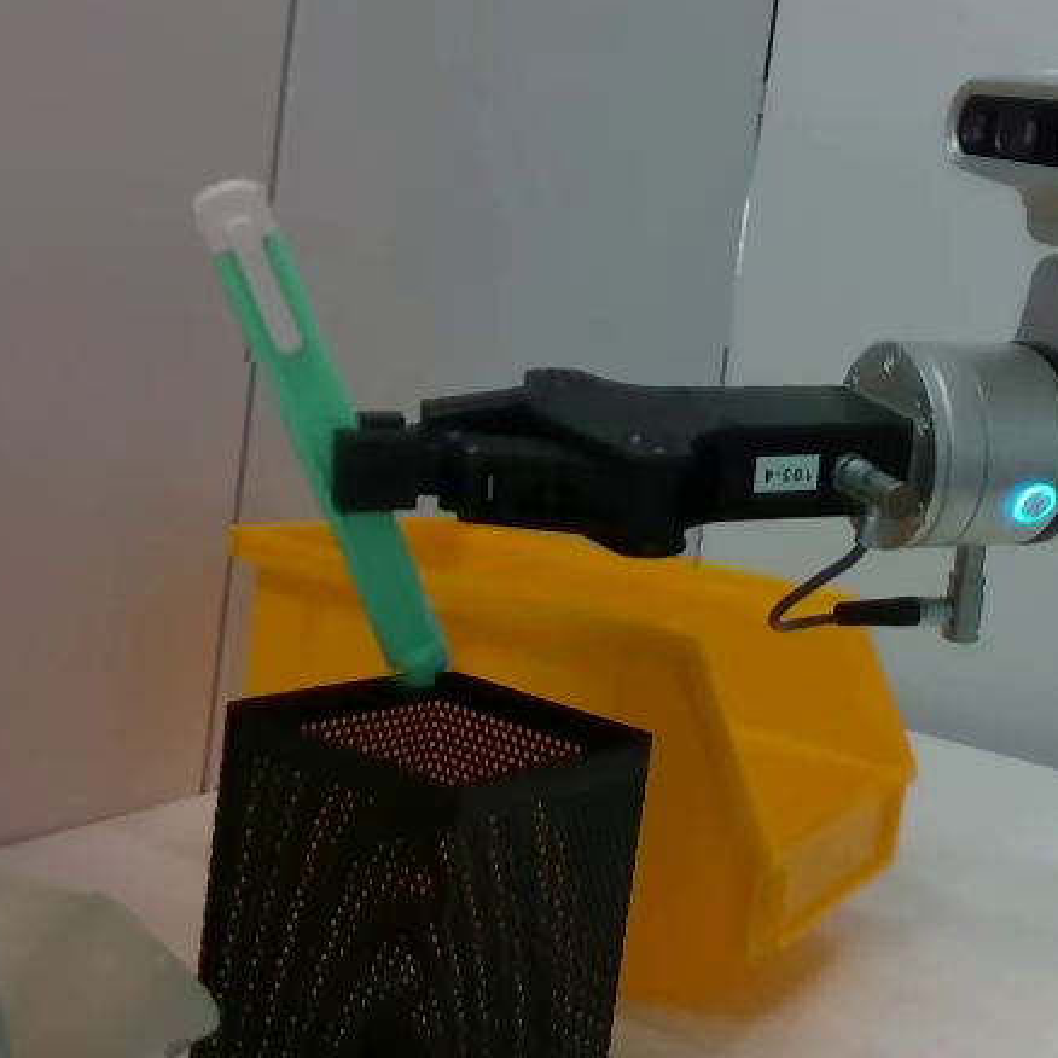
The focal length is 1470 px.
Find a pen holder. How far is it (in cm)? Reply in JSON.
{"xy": [423, 846], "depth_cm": 30.8}
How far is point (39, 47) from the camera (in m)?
0.481
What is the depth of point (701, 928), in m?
0.450
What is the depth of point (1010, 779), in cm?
80.1
